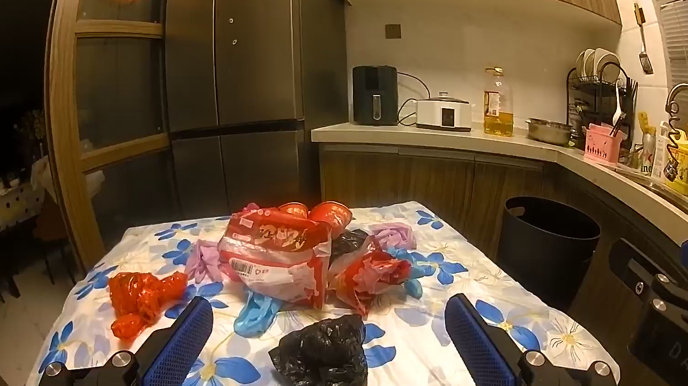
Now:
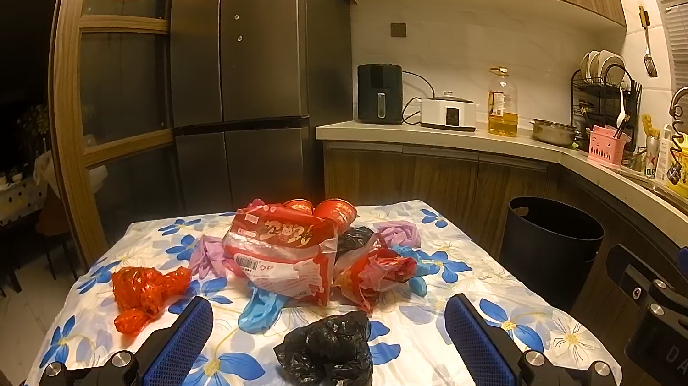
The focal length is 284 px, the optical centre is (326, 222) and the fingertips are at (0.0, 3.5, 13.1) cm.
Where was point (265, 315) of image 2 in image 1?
[261, 319]
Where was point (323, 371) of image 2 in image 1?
[318, 375]
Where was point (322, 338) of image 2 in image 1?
[316, 342]
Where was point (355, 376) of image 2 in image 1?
[350, 379]
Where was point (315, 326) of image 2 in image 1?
[309, 329]
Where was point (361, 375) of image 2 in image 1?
[356, 378]
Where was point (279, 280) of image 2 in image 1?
[274, 284]
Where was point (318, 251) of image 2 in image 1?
[312, 254]
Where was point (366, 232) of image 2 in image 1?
[360, 235]
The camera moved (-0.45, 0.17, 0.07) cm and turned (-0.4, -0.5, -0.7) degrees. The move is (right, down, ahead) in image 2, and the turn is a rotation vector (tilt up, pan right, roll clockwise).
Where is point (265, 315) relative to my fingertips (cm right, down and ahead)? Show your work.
Match in image 1: (261, 319)
Lens distortion: small
With the camera's turn undone = (261, 319) rotated by (0.4, 0.5, 0.7) degrees = (263, 316)
Disparity in x = 263 − 265 = -2 px, too small to triangulate
Depth by eye ≈ 29.9 cm
Right of the camera ≈ -6.8 cm
Down from the camera ≈ 10.4 cm
From the fingertips = (right, down, depth) − fingertips = (-6.8, 10.4, 29.9) − (0.0, 3.5, 13.1) = (-6.8, 6.9, 16.8) cm
Would the fingertips close on that exact spot? no
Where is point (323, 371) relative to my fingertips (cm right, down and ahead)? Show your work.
Match in image 1: (318, 375)
Lens distortion: too large to triangulate
Depth by eye ≈ 23.9 cm
Right of the camera ≈ -0.3 cm
Down from the camera ≈ 14.0 cm
From the fingertips = (right, down, depth) − fingertips = (-0.3, 14.0, 23.9) − (0.0, 3.5, 13.1) = (-0.3, 10.5, 10.8) cm
Would the fingertips close on that exact spot? no
